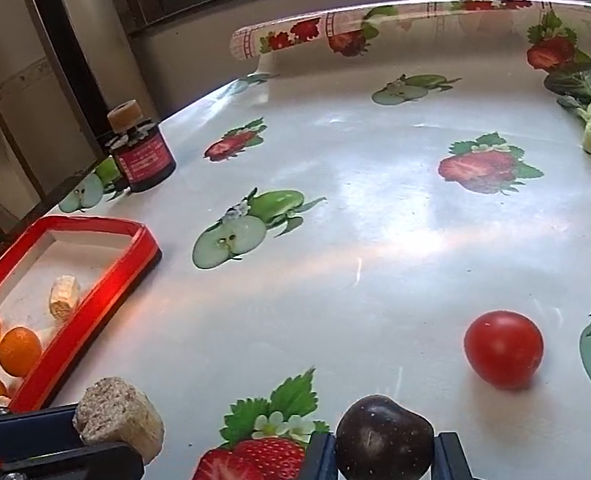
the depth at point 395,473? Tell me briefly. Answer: Depth: 10.2 centimeters.
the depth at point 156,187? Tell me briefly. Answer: Depth: 45.3 centimeters.
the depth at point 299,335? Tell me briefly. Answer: Depth: 22.7 centimeters.
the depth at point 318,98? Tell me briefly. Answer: Depth: 50.4 centimeters.
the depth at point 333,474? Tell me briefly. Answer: Depth: 10.2 centimeters.
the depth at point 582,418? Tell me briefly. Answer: Depth: 14.2 centimeters.
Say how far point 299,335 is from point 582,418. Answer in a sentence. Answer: It comes to 14.2 centimeters.
